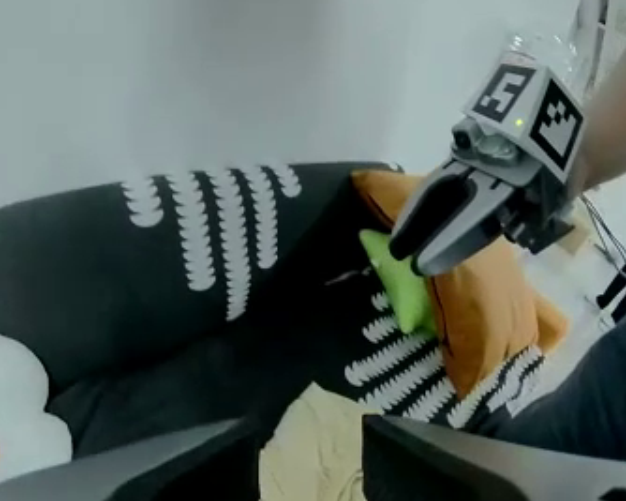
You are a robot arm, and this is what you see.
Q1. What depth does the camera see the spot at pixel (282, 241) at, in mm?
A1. roughly 548 millimeters

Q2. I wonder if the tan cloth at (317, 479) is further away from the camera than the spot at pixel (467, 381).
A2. nope

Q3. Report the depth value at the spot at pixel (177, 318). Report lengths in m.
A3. roughly 0.449 meters

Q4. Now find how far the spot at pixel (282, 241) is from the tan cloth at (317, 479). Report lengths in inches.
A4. roughly 16.2 inches

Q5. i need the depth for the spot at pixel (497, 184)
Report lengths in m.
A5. roughly 0.209 meters

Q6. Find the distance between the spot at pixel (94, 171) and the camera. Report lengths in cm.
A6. roughly 31.7 centimeters

